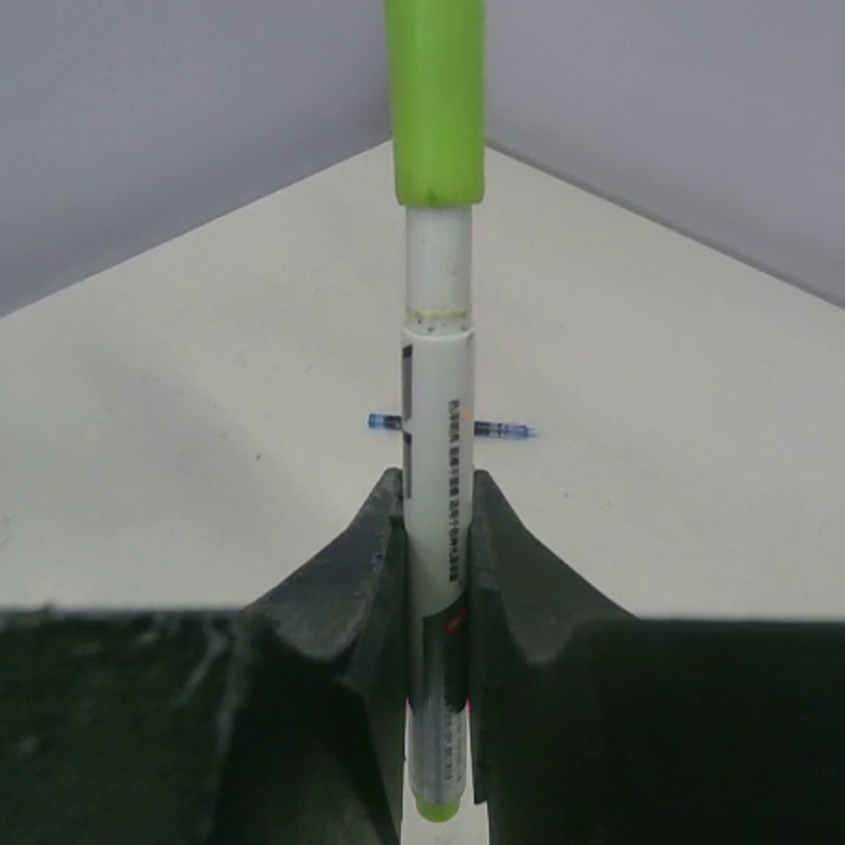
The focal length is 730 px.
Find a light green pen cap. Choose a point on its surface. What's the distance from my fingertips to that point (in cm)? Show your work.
Where the fingertips would meet: at (439, 486), depth ≈ 14.9 cm
Light green pen cap: at (433, 77), depth ≈ 7.9 cm
Ahead = object depth − fingertip depth = 7.9 − 14.9 = -7.0 cm
Right of the fingertips ≈ 0.0 cm
Down from the fingertips ≈ -5.3 cm
Total distance = √(ahead² + right² + down²) = √((-7.0)² + 0.0² + (-5.3)²) = 8.8 cm
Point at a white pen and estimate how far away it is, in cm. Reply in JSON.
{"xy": [441, 386], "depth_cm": 9.6}
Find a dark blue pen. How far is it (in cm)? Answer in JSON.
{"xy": [501, 429], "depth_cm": 50.4}
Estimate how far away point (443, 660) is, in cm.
11.3
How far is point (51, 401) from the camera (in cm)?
54.3
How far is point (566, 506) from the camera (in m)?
0.463
